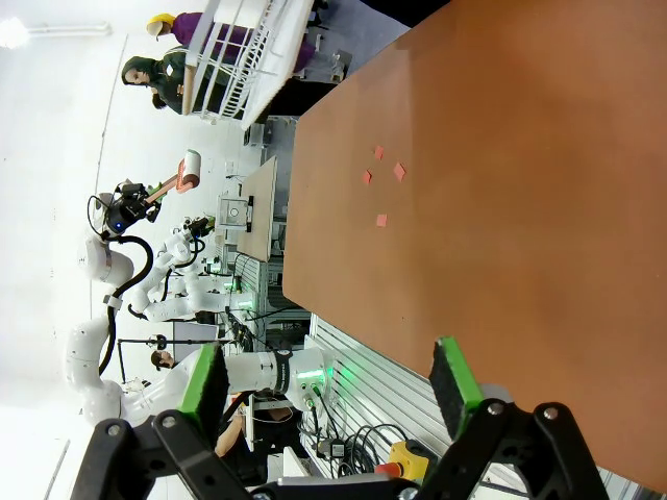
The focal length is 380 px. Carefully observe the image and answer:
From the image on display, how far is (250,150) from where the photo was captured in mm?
4391

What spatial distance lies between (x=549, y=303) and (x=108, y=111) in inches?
179.54

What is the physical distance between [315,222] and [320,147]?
0.215m

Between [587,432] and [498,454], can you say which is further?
[587,432]

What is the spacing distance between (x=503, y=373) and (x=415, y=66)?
1.718 ft

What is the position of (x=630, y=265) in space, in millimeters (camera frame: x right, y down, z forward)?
(266, 7, 265)

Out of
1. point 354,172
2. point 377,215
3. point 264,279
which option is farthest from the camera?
point 264,279

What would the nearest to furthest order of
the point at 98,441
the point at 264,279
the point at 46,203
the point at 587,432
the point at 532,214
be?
the point at 98,441, the point at 587,432, the point at 532,214, the point at 264,279, the point at 46,203

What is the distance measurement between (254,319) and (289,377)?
108.6cm

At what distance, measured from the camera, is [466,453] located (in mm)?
88

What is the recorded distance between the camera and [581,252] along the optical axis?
31.8cm

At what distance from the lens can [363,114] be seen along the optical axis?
799 millimetres

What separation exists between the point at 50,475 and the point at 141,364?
1717 mm

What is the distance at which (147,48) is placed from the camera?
11.623 feet

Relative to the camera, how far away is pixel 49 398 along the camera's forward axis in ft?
11.061

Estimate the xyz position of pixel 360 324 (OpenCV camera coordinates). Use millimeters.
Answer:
(52, 135, 749)

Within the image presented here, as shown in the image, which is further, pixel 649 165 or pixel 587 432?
pixel 587 432

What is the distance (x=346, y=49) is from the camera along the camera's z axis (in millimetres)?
2802

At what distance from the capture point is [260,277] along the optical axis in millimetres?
2203

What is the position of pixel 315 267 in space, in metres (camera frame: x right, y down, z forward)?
(-0.051, 0.026, 1.009)

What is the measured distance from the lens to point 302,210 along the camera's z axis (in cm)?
113.7

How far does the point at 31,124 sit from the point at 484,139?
4780mm

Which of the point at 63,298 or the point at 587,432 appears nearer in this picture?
the point at 587,432
